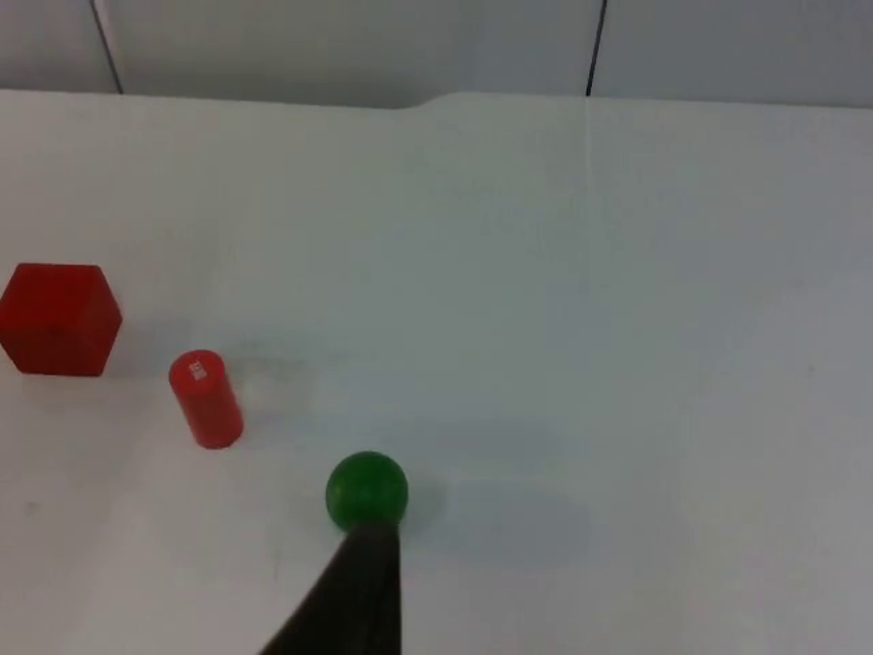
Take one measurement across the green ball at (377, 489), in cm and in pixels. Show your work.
Physical size ~ 4.4 cm
Opposite edges: (324, 494), (409, 487)
Size in the image = sqrt((409 - 324)**2 + (494 - 487)**2) = 85 px
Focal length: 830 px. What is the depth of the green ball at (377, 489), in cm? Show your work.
Distance = focal length * physical size / size in the image = 830 * 4.4 / 85 = 43.0 cm
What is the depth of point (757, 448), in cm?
48.6
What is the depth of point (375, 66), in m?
0.690
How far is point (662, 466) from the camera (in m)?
0.477
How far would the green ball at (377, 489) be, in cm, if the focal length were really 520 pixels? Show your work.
Distance = focal length * physical size / size in the image = 520 * 4.4 / 85 = 26.9 cm
